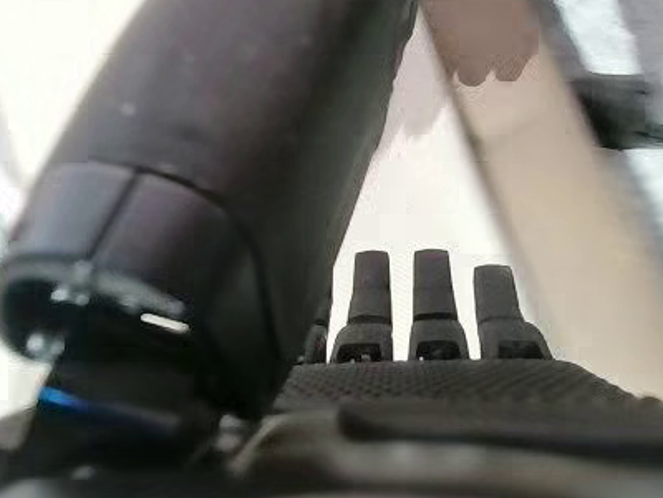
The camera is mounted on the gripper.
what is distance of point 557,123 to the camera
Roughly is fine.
35 cm
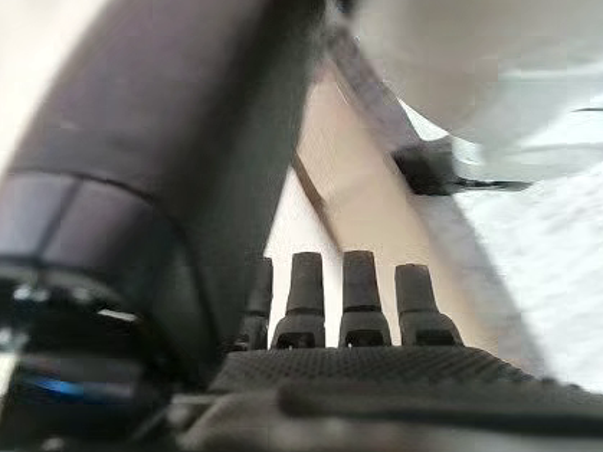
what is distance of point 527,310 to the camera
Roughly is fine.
58 cm
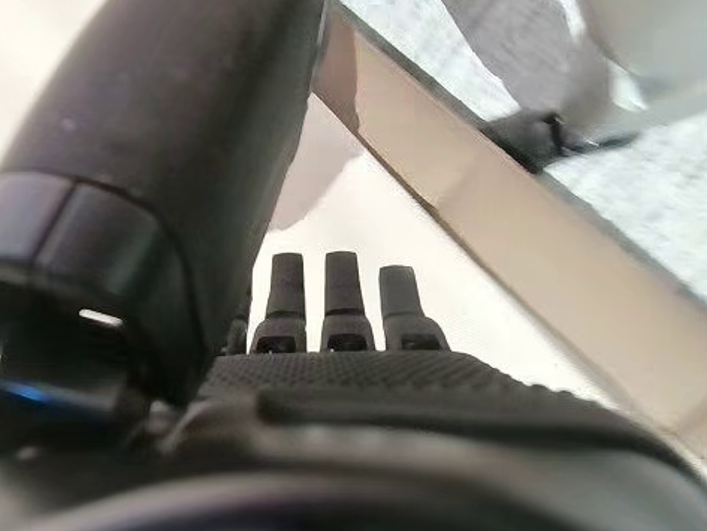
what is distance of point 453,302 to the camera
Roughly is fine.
35 cm
